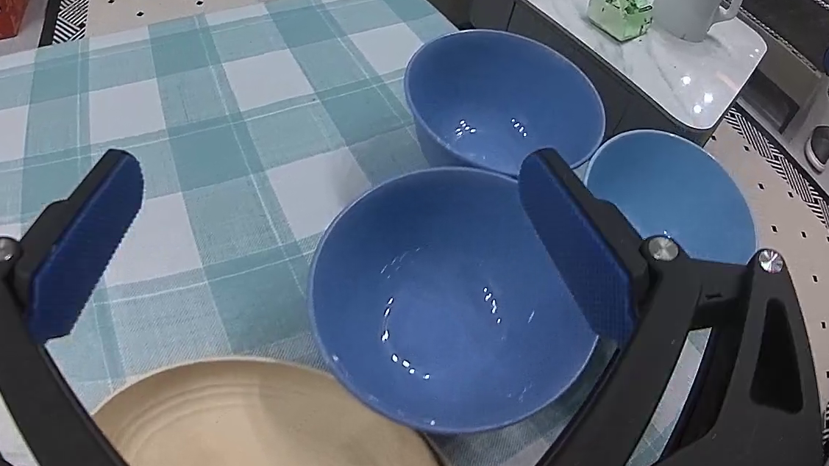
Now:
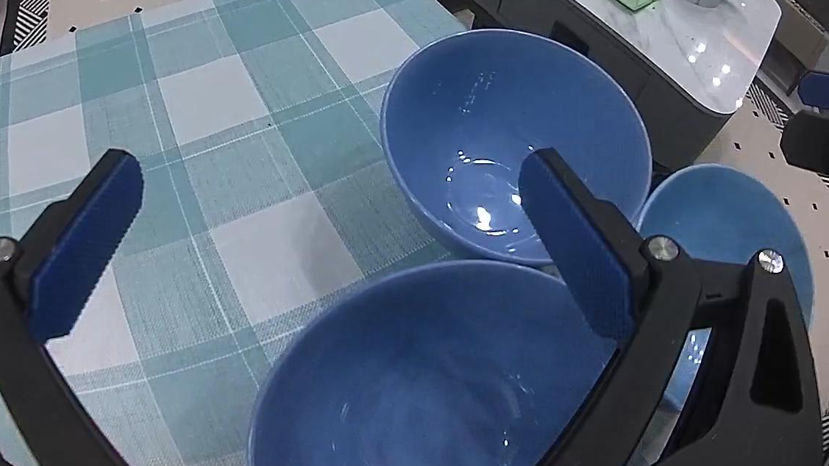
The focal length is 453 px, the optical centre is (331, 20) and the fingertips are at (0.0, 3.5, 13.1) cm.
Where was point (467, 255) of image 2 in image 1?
[465, 165]
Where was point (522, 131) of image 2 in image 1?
[514, 113]
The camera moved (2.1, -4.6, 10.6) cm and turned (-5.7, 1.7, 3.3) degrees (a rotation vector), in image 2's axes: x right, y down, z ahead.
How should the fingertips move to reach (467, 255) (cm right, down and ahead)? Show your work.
In image 1: (465, 165)
Lens distortion: too large to triangulate
Depth ≈ 19.0 cm
Right of the camera ≈ 6.6 cm
Down from the camera ≈ 11.3 cm
Offset = (right, down, depth) - fingertips = (6.6, 11.3, 19.0) - (0.0, 3.5, 13.1) = (6.6, 7.8, 5.9) cm
Between the fingers? no
